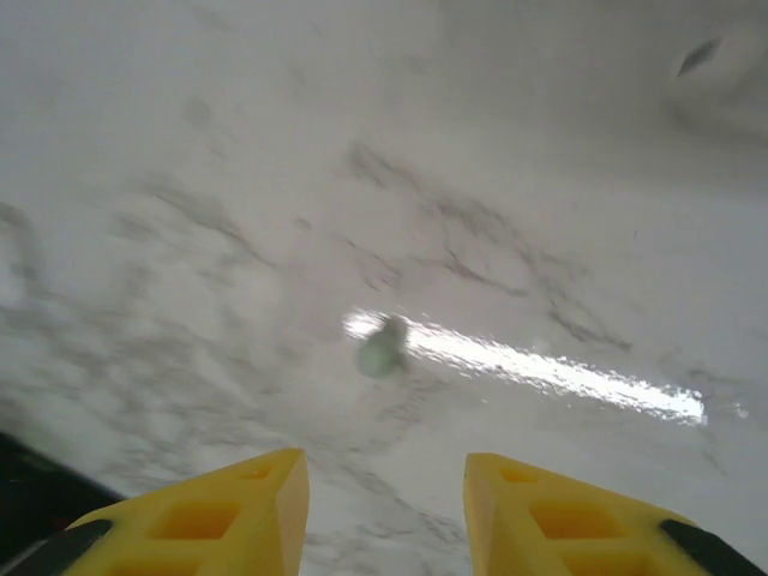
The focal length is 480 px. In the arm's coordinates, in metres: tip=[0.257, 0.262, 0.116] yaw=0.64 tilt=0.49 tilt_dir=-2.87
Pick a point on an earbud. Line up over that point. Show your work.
Earbud: pixel (382, 351)
Where the gripper would land: (506, 318)
Error right in the image ≈ -0.051 m
Error up in the image ≈ -0.021 m
Image right, in the arm's axes = (cos(yaw), sin(yaw)) = (cos(0.64), sin(0.64)) = (0.802, 0.597)
Image up, in the arm's axes = (-sin(yaw), cos(yaw)) = (-0.597, 0.802)
Move = error right * image right + error up * image up = -0.051 * (0.802, 0.597) + (-0.021) * (-0.597, 0.802) = (-0.028, -0.047) m
Target = tip + move = (0.257, 0.262) + (-0.028, -0.047) = (0.229, 0.215) m
Length of the move = sqrt((-0.028)^2 + (-0.047)^2) = 0.055 m
Lined up before the move (within 0.02 m)? 0.055 >= 0.02, so no
